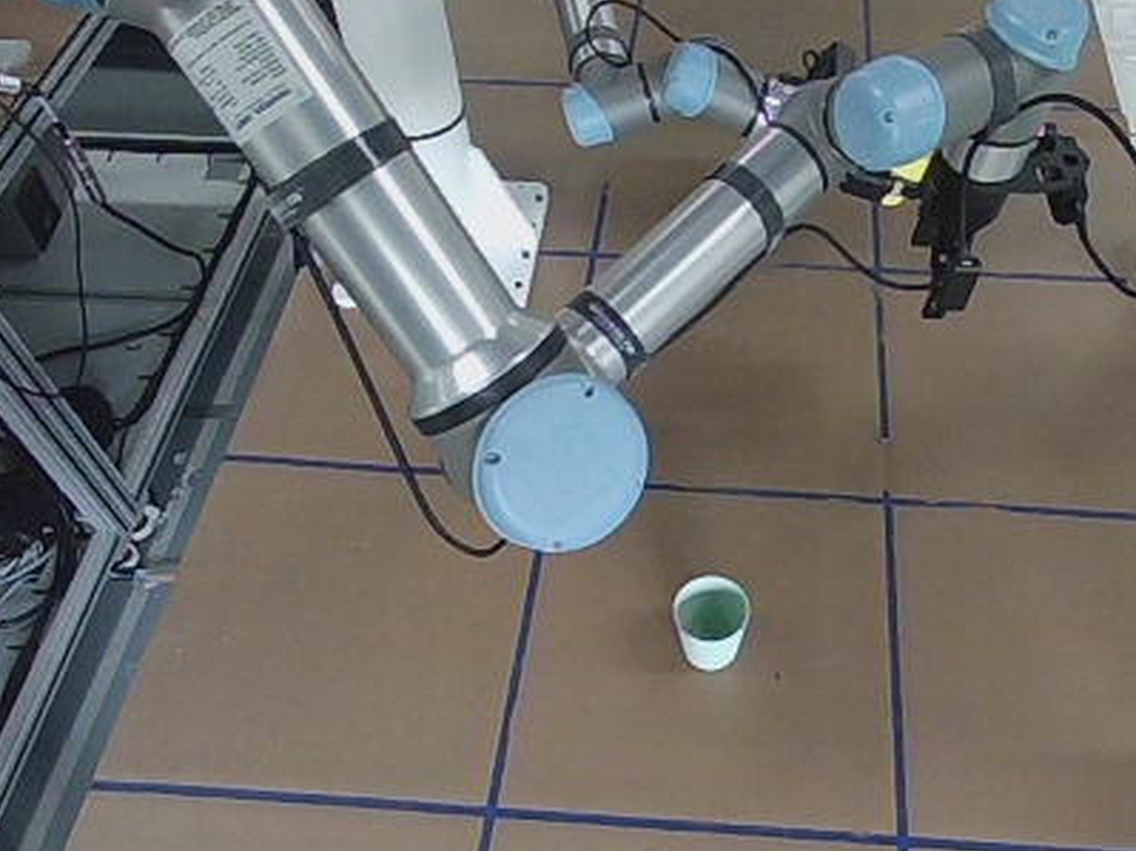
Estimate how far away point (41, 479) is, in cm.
194.3
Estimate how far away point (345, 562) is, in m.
1.188
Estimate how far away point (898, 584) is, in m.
1.170
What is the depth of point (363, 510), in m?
1.227
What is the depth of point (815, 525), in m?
1.218
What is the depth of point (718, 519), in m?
1.219
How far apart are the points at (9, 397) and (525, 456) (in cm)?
154.7
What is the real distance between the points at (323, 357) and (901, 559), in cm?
77.8
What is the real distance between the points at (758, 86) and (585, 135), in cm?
23.7
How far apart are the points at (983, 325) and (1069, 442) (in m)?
0.211
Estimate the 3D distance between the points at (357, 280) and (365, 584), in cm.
59.4
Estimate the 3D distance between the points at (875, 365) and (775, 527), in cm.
28.8
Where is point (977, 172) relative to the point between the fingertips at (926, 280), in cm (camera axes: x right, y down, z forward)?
0.2, -5.0, -18.1
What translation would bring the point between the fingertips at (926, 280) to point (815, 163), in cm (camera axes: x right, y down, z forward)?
-13.5, -5.3, -19.3
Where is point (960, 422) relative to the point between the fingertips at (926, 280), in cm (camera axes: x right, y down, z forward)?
9.5, 12.3, 23.6
